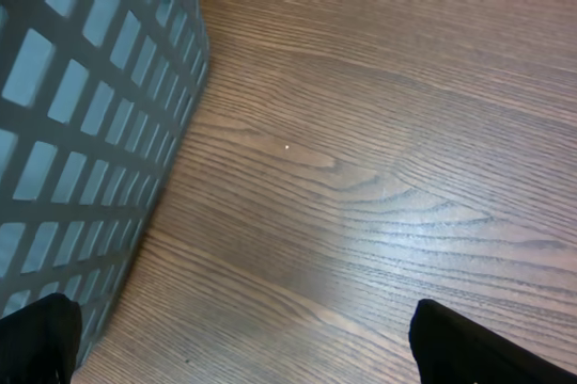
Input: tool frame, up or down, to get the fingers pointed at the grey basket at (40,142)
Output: up
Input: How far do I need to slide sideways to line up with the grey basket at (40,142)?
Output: left: 8.3 cm
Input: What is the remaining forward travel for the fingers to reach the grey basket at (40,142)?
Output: 6.7 cm
